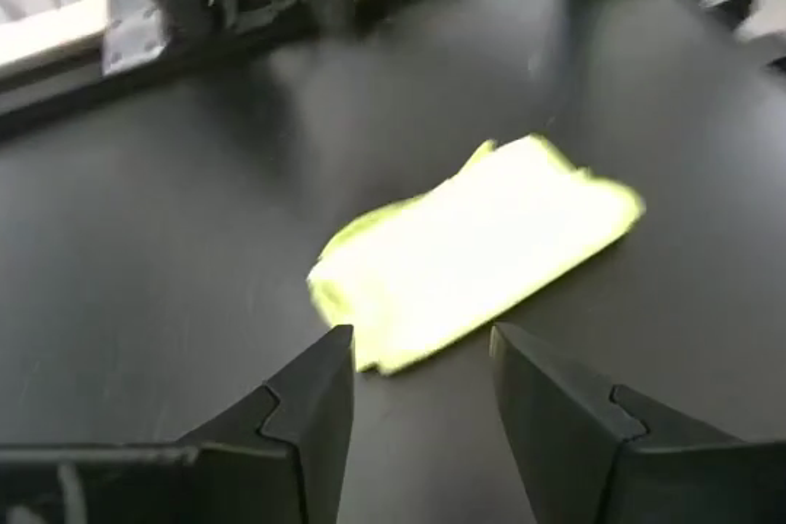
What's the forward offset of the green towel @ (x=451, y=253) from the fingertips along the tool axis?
6.4 inches
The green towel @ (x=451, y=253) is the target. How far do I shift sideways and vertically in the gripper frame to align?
Right: 1.2 inches / down: 1.2 inches
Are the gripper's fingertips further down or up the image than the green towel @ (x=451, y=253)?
Down
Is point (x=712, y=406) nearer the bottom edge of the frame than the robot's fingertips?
Yes
